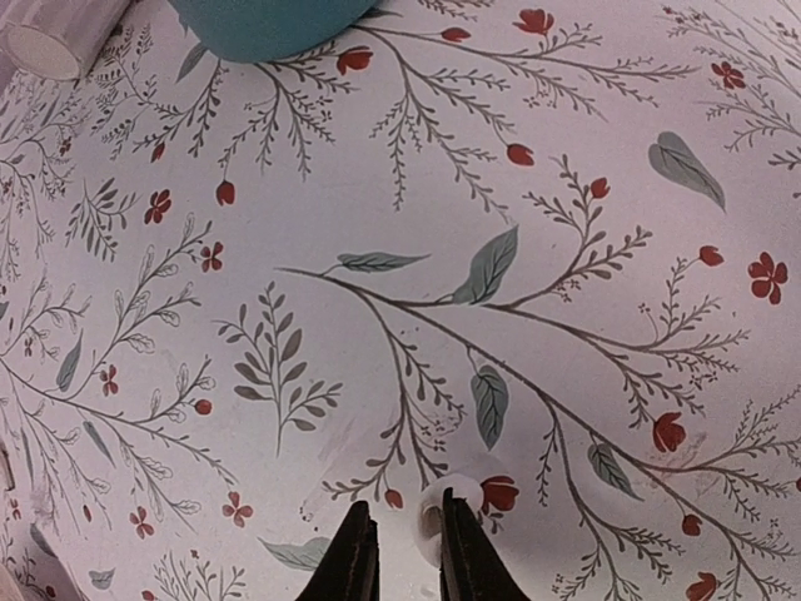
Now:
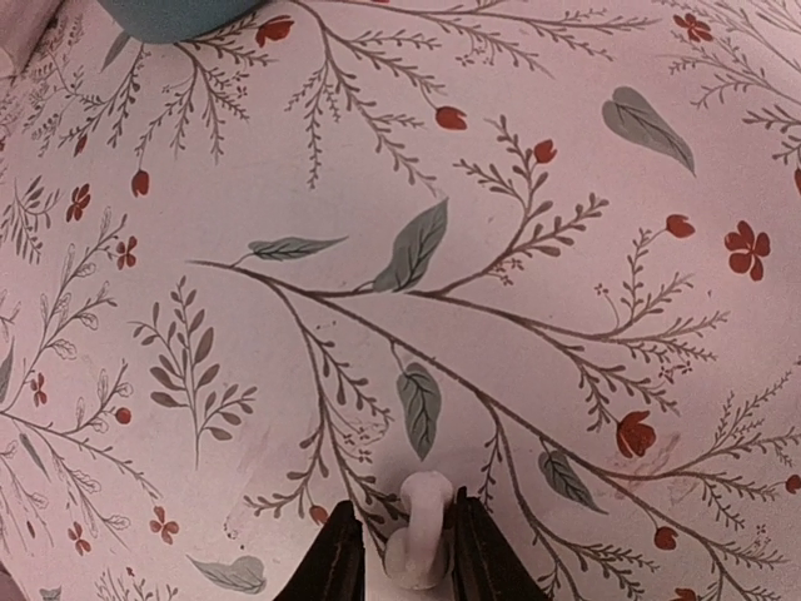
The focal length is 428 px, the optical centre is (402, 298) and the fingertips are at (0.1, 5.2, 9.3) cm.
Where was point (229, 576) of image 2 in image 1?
[299, 557]
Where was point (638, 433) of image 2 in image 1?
[671, 432]
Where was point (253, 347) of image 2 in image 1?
[340, 348]
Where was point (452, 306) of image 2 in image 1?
[520, 318]
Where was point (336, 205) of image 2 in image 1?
[419, 226]
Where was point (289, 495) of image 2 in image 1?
[367, 480]
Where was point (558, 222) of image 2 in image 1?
[610, 249]
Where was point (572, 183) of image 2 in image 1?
[622, 216]
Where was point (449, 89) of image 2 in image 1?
[518, 128]
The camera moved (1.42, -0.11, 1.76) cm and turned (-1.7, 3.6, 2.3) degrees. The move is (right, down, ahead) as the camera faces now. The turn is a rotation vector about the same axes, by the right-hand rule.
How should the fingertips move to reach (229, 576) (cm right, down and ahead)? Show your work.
Same point in image 1: (299, 557)
Lens distortion: too large to triangulate
Depth ≈ 10.3 cm
Right of the camera ≈ -5.2 cm
Down from the camera ≈ 8.4 cm
From the fingertips = (right, down, depth) - fingertips = (-5.2, 8.4, 10.3) - (0.1, 5.2, 9.3) = (-5.3, 3.2, 1.0) cm
Is that point where the fingertips would close? no
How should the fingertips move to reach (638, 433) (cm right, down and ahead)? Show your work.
Same point in image 1: (671, 432)
Lens distortion: too large to triangulate
Depth ≈ 9.0 cm
Right of the camera ≈ 5.8 cm
Down from the camera ≈ 3.3 cm
From the fingertips = (right, down, depth) - fingertips = (5.8, 3.3, 9.0) - (0.1, 5.2, 9.3) = (5.7, -1.9, -0.3) cm
Is that point where the fingertips would close? no
